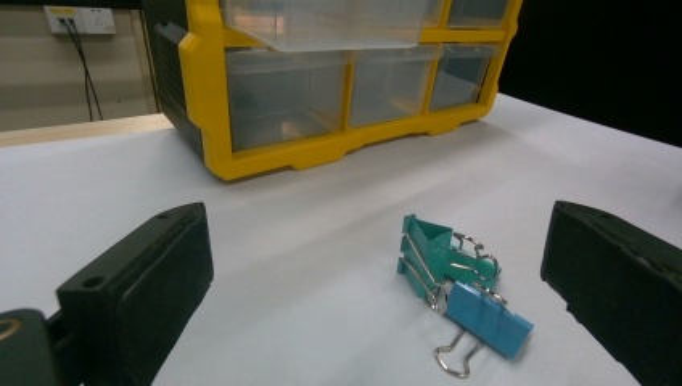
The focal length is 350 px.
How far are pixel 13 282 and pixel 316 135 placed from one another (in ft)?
0.768

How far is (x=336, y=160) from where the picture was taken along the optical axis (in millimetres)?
347

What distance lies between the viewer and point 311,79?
11.85 inches

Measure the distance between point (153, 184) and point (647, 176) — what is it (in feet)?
1.680

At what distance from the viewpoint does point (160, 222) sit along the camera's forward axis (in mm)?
79

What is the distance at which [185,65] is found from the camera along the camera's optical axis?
0.230 metres

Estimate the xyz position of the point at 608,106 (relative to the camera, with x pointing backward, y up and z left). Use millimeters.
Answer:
(-774, 193, -598)

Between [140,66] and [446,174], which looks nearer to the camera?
[446,174]

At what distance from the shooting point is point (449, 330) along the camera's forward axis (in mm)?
192

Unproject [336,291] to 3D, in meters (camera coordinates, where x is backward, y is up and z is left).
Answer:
(-0.207, -0.058, 0.003)

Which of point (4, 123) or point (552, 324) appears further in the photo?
point (4, 123)

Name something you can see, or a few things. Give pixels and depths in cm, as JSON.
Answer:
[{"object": "blue clip", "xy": [486, 319], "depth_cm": 18.2}]

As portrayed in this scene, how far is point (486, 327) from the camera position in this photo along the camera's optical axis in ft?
0.596

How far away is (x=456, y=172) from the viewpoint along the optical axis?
353mm

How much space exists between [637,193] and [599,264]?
1.226 feet

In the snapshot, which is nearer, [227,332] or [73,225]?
[227,332]

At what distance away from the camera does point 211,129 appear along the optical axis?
25.4cm

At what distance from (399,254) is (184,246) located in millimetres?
181
